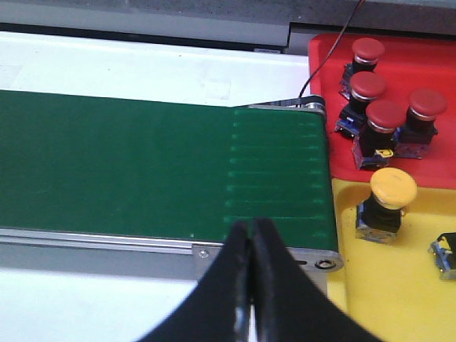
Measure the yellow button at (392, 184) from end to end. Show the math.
Real size ≈ 3.5 cm
Edges: (382, 169), (405, 204)
Apparent size = √((405 − 382)² + (204 − 169)²) = 42 px
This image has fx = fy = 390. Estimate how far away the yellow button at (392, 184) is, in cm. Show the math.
Distance from the camera = focal length × real size / apparent size = 390 × 3.5 / 42 = 32.5 cm
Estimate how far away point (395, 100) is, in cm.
50.9
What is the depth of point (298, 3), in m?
0.498
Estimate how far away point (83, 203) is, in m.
0.306
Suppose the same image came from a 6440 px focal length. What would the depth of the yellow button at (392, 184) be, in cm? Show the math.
Distance from the camera = focal length × real size / apparent size = 6440 × 3.5 / 42 = 536.7 cm
